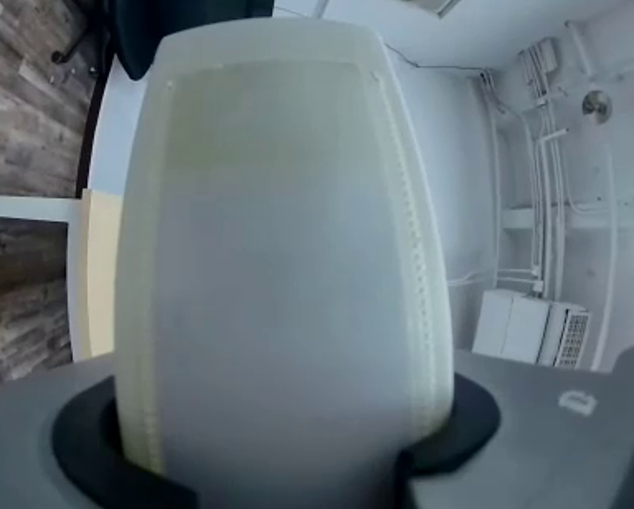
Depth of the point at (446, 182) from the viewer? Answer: Close to 1.86 m.
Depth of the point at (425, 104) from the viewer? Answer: Close to 1.76 m.
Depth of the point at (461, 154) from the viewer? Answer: Close to 1.88 m.
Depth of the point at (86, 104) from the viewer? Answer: Close to 0.97 m.
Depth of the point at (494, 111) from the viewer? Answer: Close to 1.76 m.
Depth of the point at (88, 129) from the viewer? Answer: Close to 1.03 m.
